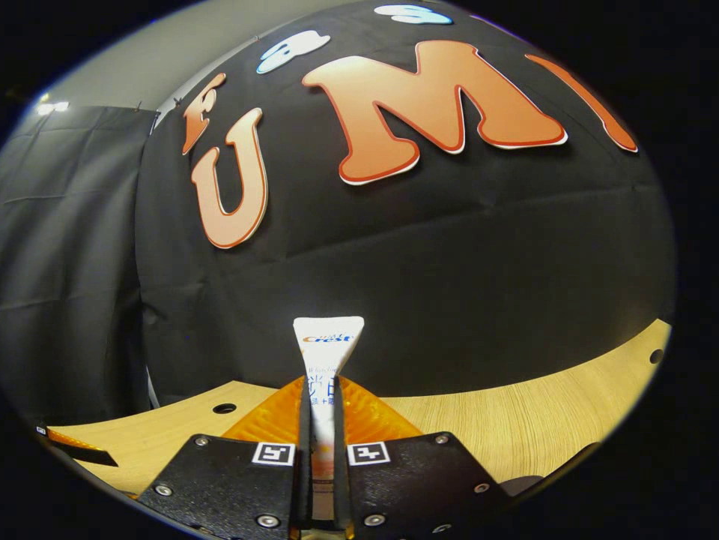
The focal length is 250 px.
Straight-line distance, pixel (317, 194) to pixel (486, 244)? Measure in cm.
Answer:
25.3 centimeters
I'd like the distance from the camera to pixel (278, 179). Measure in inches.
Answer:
14.6 inches
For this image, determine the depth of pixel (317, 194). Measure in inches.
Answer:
13.6 inches
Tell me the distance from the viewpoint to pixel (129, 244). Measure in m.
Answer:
0.494 meters
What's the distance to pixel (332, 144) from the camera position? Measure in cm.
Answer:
32.1 centimeters
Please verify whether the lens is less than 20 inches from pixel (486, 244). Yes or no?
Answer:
Yes
